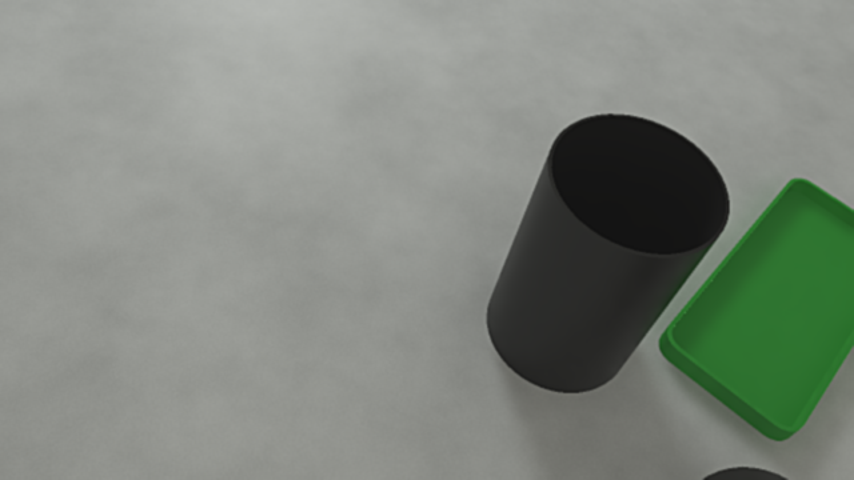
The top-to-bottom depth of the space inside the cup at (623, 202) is 10.6 cm.
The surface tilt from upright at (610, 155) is 0°.
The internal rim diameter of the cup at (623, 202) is 6.8 cm.
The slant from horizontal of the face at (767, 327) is 0°.
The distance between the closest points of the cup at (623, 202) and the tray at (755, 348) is 1.5 cm.
